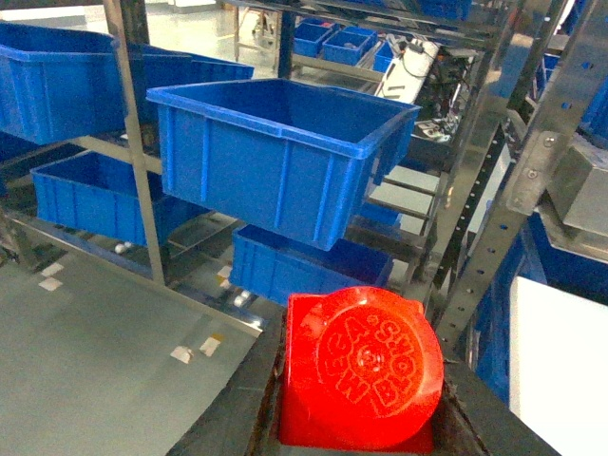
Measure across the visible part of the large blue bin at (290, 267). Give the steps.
True size: about 43.0 cm
Opposite edges: (234, 259), (385, 283)
Size in pixels = sqrt((385 - 234)^2 + (283 - 259)^2) = 153 px
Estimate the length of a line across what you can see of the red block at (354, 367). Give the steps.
True size: about 2.9 cm
Opposite edges: (286, 363), (442, 374)
Size in pixels = sqrt((442 - 286)^2 + (374 - 363)^2) = 156 px
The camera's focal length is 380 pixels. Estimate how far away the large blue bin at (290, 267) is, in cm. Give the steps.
Distance from the camera = focal length * true size / size in pixels = 380 * 43.0 / 153 = 106.8 cm
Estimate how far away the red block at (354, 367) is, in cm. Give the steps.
Distance from the camera = focal length * true size / size in pixels = 380 * 2.9 / 156 = 7.1 cm
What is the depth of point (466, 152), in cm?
59.4
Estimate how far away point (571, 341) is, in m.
0.468
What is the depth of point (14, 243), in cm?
134.0
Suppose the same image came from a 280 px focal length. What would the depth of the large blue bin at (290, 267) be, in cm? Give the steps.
Distance from the camera = focal length * true size / size in pixels = 280 * 43.0 / 153 = 78.7 cm
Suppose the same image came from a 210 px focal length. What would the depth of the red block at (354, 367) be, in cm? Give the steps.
Distance from the camera = focal length * true size / size in pixels = 210 * 2.9 / 156 = 3.9 cm
